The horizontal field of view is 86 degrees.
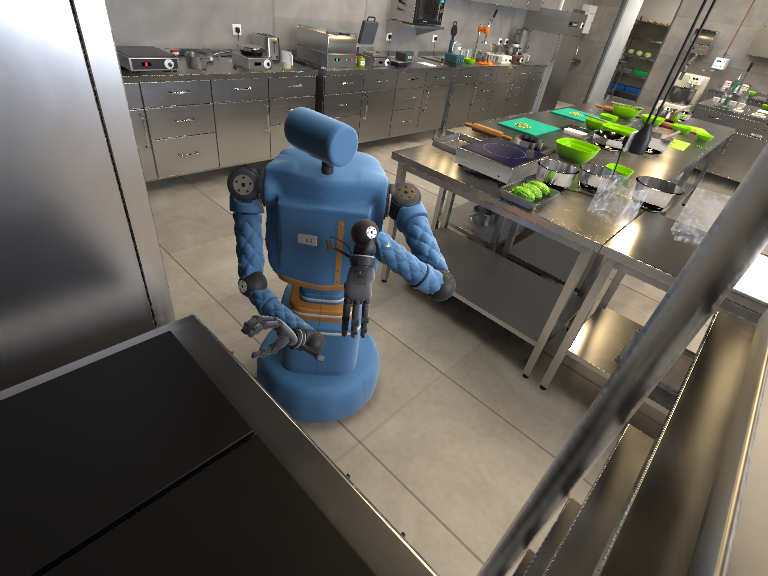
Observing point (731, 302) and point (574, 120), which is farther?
point (574, 120)

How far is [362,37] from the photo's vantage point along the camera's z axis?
4.25 metres

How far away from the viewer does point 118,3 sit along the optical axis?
9.844 feet

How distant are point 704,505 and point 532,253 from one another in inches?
112.11

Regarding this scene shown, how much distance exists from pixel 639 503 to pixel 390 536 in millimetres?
651

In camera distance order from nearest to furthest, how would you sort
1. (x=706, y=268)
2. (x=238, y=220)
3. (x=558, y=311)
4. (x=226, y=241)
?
(x=706, y=268)
(x=238, y=220)
(x=558, y=311)
(x=226, y=241)

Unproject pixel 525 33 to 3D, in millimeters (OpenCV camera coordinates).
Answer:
(2224, -4000, 6498)

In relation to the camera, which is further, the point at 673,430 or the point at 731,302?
the point at 731,302

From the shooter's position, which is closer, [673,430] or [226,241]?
[673,430]

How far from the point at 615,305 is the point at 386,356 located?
1.75 m

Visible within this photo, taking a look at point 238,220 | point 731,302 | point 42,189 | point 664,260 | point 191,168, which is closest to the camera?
point 42,189

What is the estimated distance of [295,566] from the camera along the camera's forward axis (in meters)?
0.62

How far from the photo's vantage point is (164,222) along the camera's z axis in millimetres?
2971

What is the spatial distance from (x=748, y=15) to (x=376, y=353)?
9.05 metres

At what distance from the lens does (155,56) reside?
2803 millimetres

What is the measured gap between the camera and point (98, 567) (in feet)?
1.91

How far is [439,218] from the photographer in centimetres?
308.6

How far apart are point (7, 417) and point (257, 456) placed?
0.45m

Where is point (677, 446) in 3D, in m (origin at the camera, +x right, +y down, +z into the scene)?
(0.109, 0.059, 0.154)

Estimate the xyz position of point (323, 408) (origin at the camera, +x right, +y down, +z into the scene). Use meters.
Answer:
(-0.254, 0.506, 1.736)

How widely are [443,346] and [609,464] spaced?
6.778 ft

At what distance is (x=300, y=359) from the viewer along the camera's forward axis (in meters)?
1.72

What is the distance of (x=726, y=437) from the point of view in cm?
15.2
